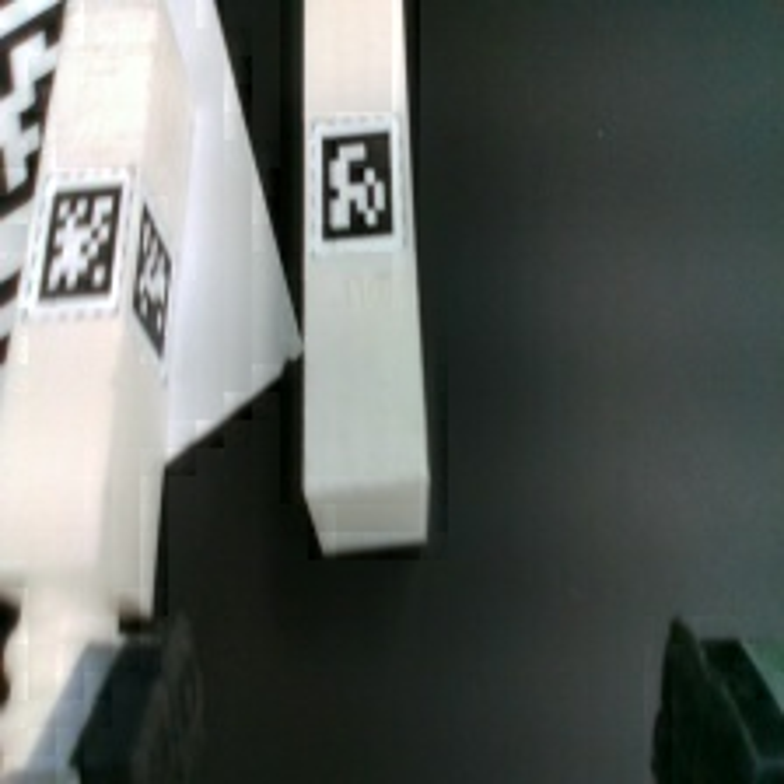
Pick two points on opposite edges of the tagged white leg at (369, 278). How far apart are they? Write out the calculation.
True size: about 2.9 cm
Edges: (306, 278), (414, 278)
Size in pixels = 414 - 306 = 108 px
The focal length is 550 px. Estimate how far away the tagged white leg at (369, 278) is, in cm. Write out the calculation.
Depth = focal length * true size / size in pixels = 550 * 2.9 / 108 = 14.8 cm
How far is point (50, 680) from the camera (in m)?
0.13
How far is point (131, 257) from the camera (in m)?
0.15
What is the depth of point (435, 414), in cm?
17.0
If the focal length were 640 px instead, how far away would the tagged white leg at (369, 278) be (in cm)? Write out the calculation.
Depth = focal length * true size / size in pixels = 640 * 2.9 / 108 = 17.2 cm
